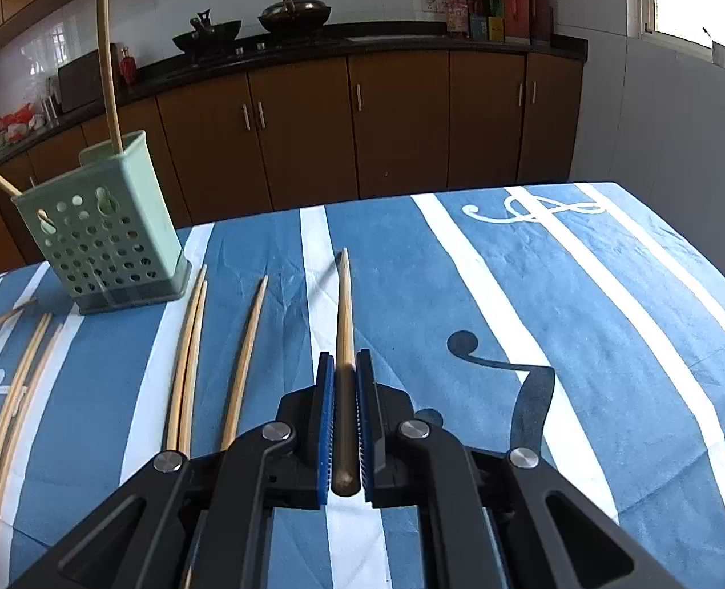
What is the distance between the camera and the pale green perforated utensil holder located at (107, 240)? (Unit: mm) Estimated at 232 millimetres.
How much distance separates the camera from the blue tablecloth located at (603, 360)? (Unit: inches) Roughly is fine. Somewhere near 8 inches.
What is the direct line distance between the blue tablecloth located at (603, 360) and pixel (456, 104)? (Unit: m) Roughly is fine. roughly 1.37 metres
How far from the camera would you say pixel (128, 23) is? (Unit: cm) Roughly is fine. Estimated at 111 centimetres.
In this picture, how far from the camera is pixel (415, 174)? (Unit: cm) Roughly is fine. I'd estimate 148 centimetres.
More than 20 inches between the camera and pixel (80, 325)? no
